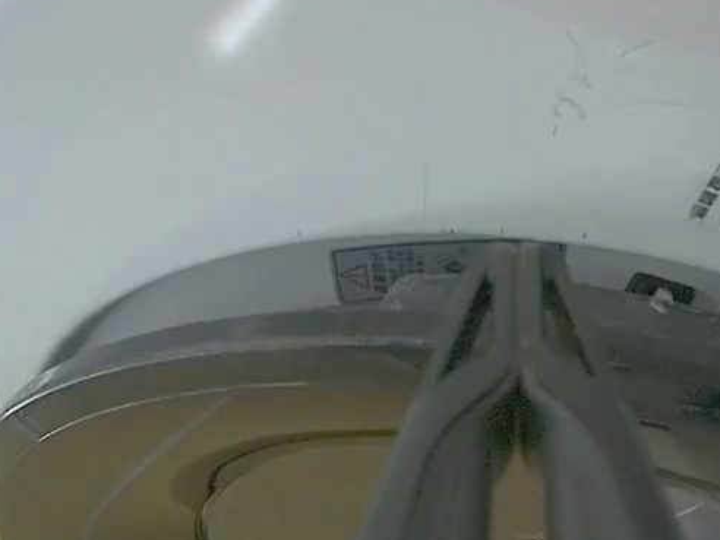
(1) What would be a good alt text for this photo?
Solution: A grey two-fingered gripper reaches toward a curved rim beneath a glossy white surface, with a tan area below.
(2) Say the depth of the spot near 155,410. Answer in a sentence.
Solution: In this image, the depth of the spot near 155,410 is roughly 24.2 cm.
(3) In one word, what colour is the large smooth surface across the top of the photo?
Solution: White
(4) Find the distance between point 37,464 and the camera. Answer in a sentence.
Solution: In camera coordinates, point 37,464 has a depth of 29.1 cm.
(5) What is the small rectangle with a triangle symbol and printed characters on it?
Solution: It looks like a warning label.
